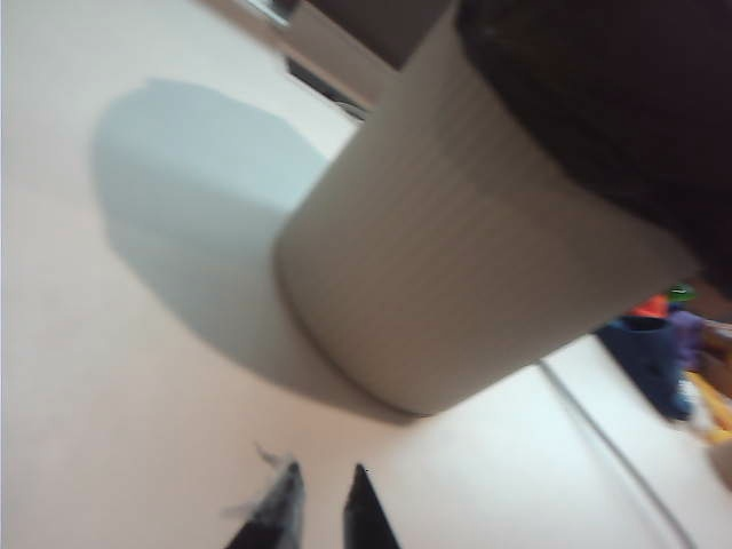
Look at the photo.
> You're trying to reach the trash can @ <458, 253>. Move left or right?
With the gripper as reference, the trash can @ <458, 253> sits to the right.
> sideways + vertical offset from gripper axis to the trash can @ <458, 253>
To center the trash can @ <458, 253> on the tool axis, the gripper moves 1.9 inches right and 1.4 inches down.
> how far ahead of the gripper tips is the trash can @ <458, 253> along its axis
Along where the gripper points, the separation between its tips and the trash can @ <458, 253> is 6.6 inches.
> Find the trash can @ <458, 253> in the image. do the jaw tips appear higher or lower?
In the image, the jaw tips appear lower than the trash can @ <458, 253>.
